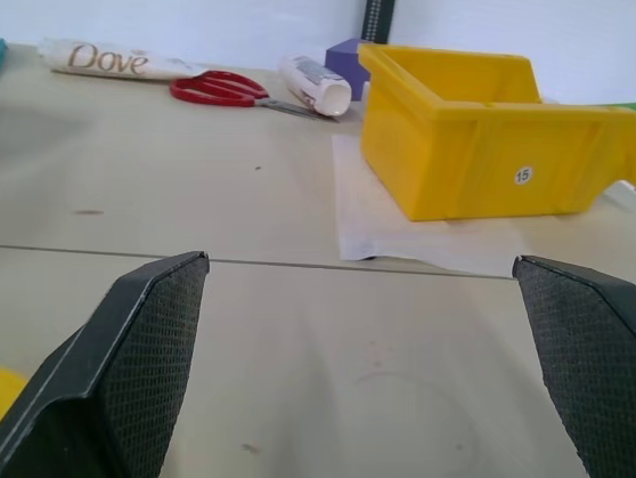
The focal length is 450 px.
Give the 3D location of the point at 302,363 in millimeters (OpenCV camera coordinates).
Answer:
(-6, 51, 184)

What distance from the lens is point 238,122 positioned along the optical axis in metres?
0.429

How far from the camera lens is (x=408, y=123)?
289mm

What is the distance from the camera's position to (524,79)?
38.4 cm

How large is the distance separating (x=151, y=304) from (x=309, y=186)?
0.874ft

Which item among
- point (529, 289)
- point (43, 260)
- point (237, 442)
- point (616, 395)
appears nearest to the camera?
point (616, 395)

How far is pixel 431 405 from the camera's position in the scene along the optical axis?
0.173 meters

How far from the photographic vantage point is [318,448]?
0.497 ft

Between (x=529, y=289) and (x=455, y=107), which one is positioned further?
(x=455, y=107)

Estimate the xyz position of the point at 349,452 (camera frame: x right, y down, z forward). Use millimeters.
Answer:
(11, 73, 152)

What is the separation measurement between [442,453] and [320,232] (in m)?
0.151

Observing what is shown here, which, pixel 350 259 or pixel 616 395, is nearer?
pixel 616 395

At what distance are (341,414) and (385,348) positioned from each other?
0.138ft

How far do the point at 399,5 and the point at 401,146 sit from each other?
580 millimetres

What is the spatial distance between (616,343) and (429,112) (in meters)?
0.209

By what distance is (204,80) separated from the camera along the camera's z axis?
0.484 meters

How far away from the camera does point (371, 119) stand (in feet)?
1.152

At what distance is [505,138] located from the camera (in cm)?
28.4

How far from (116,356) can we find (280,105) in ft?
1.422

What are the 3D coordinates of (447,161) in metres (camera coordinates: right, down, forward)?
(0.080, -0.048, 0.279)

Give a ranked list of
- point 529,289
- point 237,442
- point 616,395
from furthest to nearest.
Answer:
point 237,442
point 529,289
point 616,395

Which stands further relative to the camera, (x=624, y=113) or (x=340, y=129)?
(x=340, y=129)

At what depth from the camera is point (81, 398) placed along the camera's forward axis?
5.4cm
